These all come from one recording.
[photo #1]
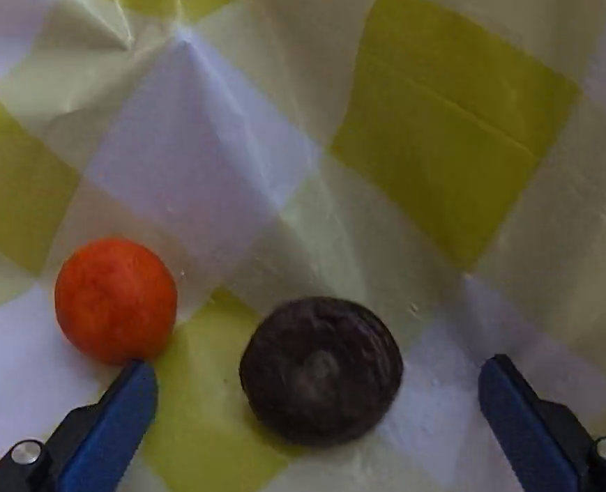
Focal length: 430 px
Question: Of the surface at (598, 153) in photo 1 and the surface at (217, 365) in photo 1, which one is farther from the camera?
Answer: The surface at (217, 365) in photo 1.

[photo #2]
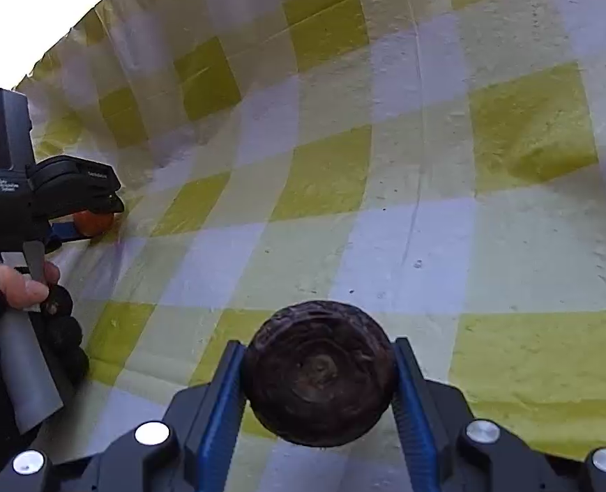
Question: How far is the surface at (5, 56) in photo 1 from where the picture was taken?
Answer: 11.5 cm, roughly.

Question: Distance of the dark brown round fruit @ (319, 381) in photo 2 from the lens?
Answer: Looks like 10.5 cm.

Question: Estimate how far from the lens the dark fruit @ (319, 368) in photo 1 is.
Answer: Depth: 9.7 cm.

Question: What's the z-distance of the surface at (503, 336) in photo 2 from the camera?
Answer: That's 12.5 cm.

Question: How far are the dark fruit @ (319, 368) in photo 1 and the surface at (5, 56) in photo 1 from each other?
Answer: Best guess: 14.7 cm.

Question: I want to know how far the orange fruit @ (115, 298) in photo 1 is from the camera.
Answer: Somewhere near 10.7 cm.

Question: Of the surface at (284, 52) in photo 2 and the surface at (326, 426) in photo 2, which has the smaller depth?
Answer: The surface at (326, 426) in photo 2 is nearer.

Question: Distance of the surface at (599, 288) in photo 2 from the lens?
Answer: 11.4 cm, roughly.

